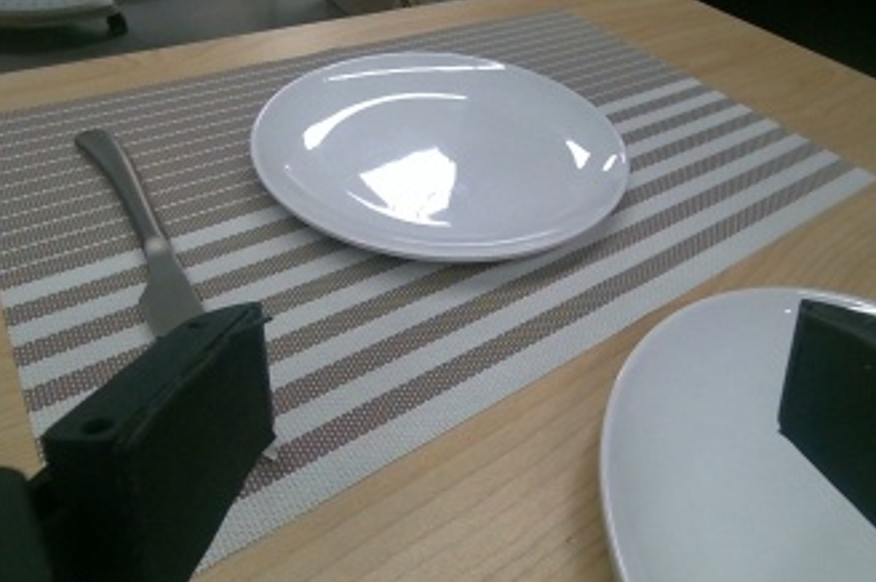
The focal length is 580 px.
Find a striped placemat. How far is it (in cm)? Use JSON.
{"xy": [409, 340], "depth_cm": 23.5}
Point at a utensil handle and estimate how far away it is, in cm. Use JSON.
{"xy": [97, 142], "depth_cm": 29.8}
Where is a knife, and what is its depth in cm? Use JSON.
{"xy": [169, 300], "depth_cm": 23.1}
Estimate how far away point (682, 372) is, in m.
0.218
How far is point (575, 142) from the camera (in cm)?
33.9
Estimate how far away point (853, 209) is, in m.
0.336
